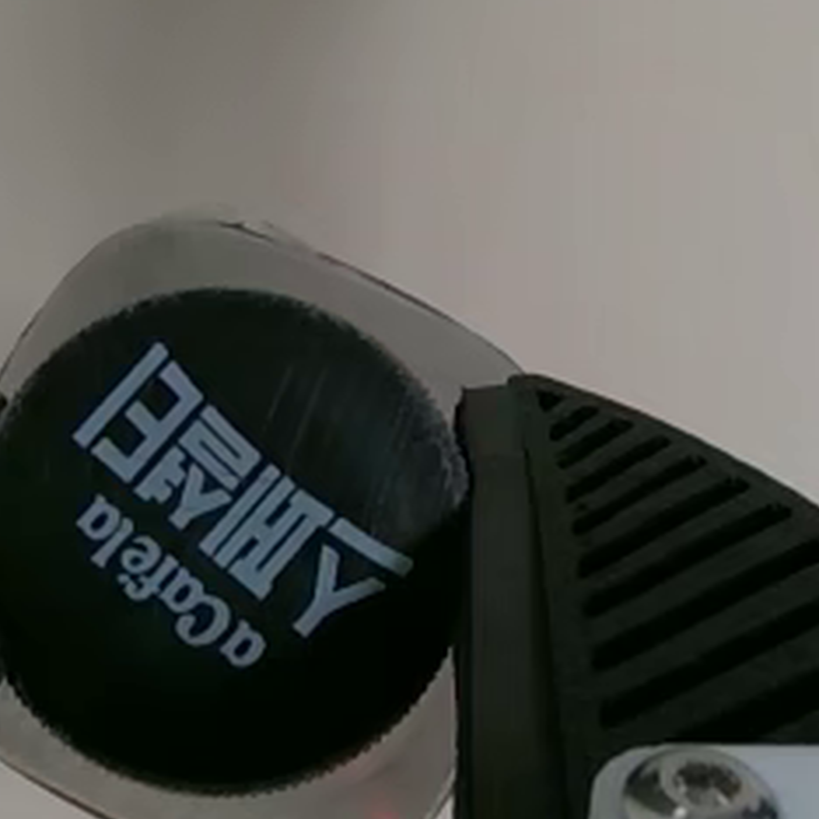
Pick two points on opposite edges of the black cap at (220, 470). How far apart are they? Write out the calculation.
True size ≈ 3.9 cm
Opposite edges: (220, 292), (220, 789)
Apparent size = 789 - 292 = 497 px
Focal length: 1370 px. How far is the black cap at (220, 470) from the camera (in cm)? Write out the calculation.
Depth = focal length · true size / apparent size = 1370 · 3.9 / 497 = 10.8 cm
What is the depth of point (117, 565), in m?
0.104
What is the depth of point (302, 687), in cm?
10.5
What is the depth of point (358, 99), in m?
0.323
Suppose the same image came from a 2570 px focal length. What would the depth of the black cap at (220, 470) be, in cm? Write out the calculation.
Depth = focal length · true size / apparent size = 2570 · 3.9 / 497 = 20.2 cm
